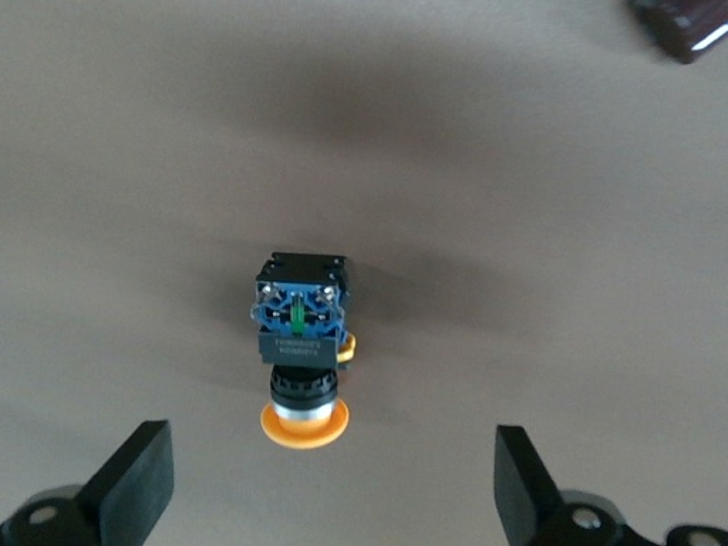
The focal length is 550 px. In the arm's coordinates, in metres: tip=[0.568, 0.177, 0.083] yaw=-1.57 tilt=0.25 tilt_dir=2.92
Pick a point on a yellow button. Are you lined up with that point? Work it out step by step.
Yellow button: pixel (300, 340)
Going straight down, the gripper lands at: (359, 303)
Offset right in the picture ≈ -0.021 m
Offset up in the picture ≈ -0.001 m
Picture right, in the arm's axes = (cos(yaw), sin(yaw)) = (cos(-1.57), sin(-1.57)) = (0.001, -1.000)
Picture up, in the arm's axes = (-sin(yaw), cos(yaw)) = (1.000, 0.001)
Move = offset right × picture right + offset up × picture up = -0.021 × (0.001, -1.000) + (-0.001) × (1.000, 0.001) = (-0.001, 0.021) m
Target = tip + move = (0.568, 0.177) + (-0.001, 0.021) = (0.567, 0.198) m
Length of the move = √((-0.001)² + 0.021²) = 0.021 m
Lined up (within 0.02 m)? 0.021 ≥ 0.02, so no
